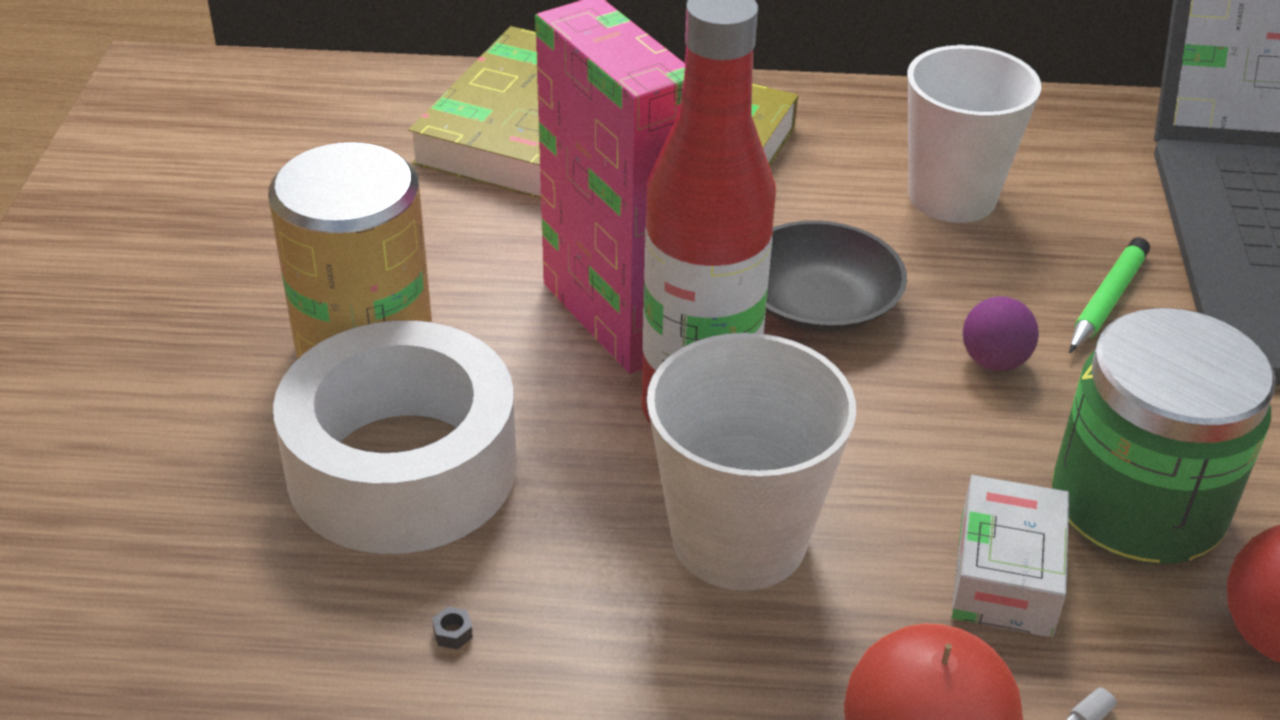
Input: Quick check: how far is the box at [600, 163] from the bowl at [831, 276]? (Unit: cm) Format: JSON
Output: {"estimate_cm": 18.4}
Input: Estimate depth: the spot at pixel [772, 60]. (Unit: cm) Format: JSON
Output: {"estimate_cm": 131.3}
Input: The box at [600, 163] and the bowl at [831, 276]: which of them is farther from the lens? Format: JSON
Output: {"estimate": "bowl"}
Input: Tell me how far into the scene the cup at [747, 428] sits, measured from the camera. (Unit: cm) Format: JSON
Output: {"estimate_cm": 73.3}
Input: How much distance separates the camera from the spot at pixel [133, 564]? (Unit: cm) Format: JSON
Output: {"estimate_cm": 71.5}
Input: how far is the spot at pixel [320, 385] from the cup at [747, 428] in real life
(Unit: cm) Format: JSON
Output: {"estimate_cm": 20.7}
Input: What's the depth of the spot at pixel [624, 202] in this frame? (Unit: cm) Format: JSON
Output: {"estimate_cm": 75.1}
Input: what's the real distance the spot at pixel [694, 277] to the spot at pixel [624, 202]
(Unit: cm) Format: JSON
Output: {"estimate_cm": 6.6}
